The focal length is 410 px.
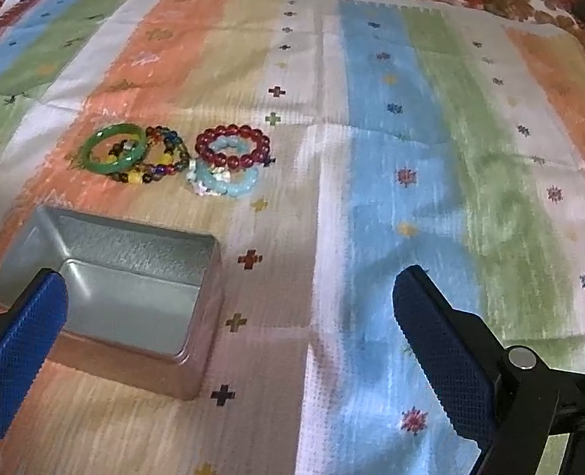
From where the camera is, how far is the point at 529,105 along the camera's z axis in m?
0.507

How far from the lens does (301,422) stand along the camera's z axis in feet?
0.783

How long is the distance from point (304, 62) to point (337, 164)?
0.631ft

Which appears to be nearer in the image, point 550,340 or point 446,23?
point 550,340

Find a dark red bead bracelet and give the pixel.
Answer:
[233, 147]

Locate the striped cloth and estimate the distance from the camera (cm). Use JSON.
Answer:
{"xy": [473, 140], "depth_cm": 43.9}

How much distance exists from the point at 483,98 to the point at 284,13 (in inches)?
13.59

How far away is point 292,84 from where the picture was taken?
0.473m

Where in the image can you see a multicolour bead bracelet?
(165, 157)

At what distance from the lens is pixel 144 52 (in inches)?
19.84

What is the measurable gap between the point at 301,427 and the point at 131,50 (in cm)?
51.8

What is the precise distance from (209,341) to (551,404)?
0.233 m

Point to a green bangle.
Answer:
[115, 148]

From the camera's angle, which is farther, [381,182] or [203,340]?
[381,182]

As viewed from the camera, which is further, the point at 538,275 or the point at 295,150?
the point at 295,150

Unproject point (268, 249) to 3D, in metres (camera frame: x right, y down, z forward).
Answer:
(-0.019, 0.010, 0.335)

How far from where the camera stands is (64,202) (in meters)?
0.342

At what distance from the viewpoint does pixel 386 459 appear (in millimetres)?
243

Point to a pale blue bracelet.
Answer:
(227, 187)

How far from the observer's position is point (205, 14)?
58.0 cm

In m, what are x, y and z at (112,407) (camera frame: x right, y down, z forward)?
(-0.114, 0.119, 0.242)

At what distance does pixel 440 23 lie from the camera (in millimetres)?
635
